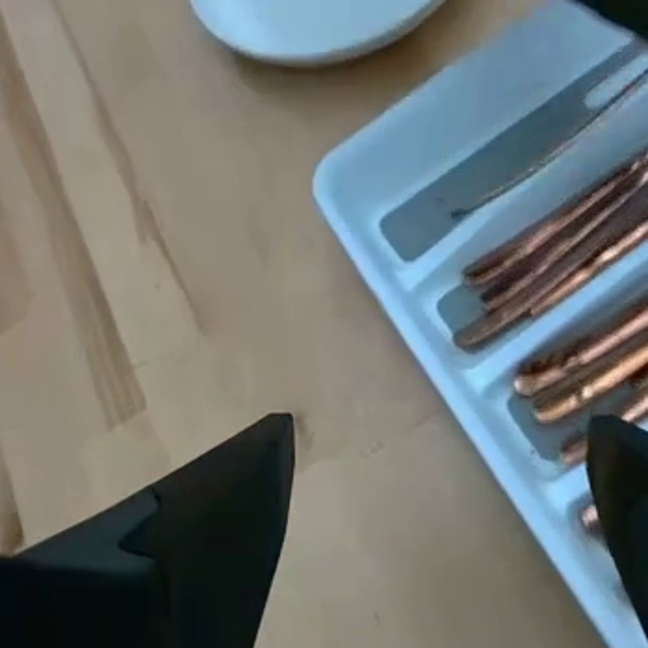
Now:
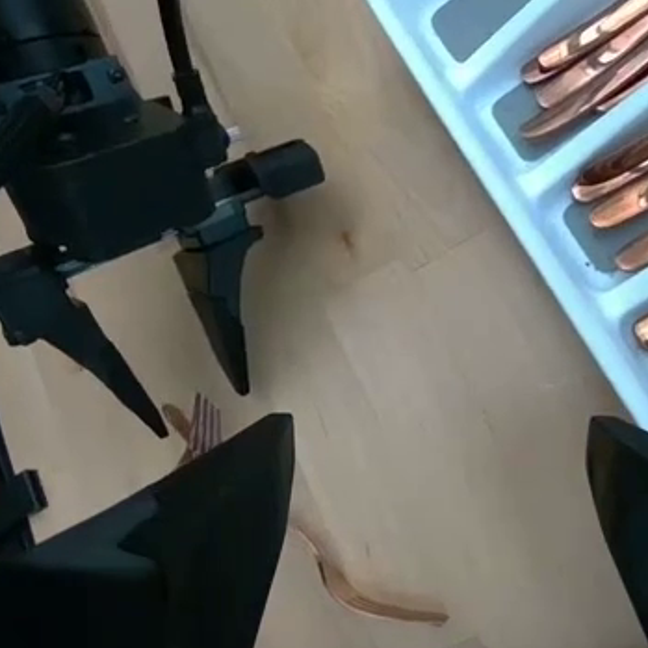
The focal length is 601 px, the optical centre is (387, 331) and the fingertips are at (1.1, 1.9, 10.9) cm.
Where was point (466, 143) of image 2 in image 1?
[412, 337]
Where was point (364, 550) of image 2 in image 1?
out of view
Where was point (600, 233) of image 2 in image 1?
[541, 426]
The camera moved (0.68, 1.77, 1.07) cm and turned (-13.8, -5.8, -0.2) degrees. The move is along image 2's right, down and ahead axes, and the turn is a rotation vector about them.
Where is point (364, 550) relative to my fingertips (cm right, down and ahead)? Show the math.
In image 1: out of view, so can't triangulate
Depth by eye ≈ 27.7 cm
Right of the camera = (x - centre x) · depth / focal length = (364 - 387) · 27.7 / 601 = -1.1 cm
Down from the camera = (y - centre y) · depth / focal length = (550 - 331) · 27.7 / 601 = 10.1 cm
Offset = (right, down, depth) - fingertips = (-1.1, 10.1, 27.7) - (1.1, 1.9, 10.9) = (-2.2, 8.2, 16.8) cm
Between the fingers? no
